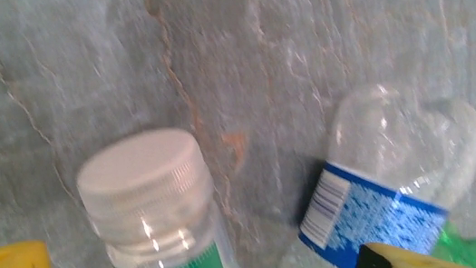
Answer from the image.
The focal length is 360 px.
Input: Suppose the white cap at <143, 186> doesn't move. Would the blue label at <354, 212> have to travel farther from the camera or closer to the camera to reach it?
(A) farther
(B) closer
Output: (B)
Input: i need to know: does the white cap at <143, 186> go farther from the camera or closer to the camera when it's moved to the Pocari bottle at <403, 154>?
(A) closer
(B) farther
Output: (B)
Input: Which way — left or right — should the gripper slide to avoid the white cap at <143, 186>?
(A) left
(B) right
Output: (B)
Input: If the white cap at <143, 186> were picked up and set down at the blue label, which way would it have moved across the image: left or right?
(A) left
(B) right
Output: (B)
